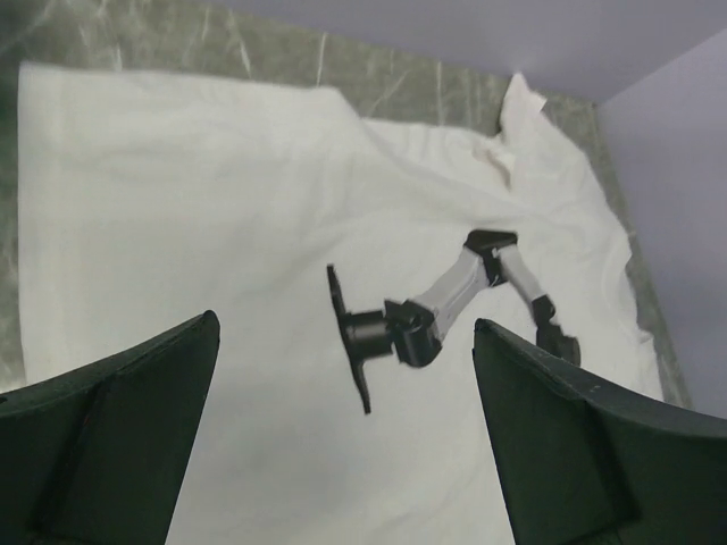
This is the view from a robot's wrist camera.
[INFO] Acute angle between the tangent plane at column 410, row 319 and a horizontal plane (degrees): 1
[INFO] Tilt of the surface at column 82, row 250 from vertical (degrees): 89
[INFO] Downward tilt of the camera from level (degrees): 54
